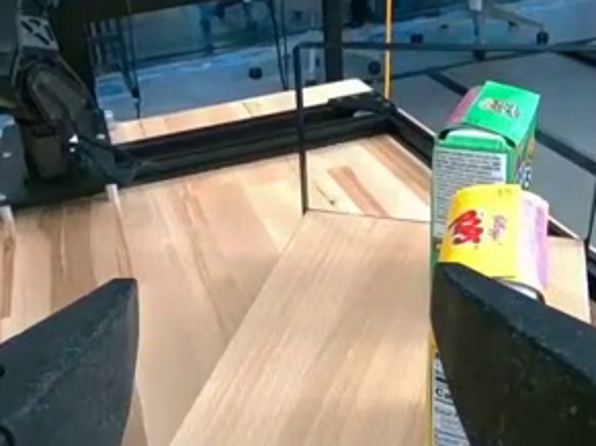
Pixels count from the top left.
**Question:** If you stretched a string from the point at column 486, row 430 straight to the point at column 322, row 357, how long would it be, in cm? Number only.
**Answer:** 30.2

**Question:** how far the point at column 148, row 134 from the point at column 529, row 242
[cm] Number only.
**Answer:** 60.7

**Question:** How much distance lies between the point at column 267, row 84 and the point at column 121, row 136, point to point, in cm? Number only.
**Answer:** 260.8

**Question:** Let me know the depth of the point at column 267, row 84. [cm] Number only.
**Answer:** 332.7

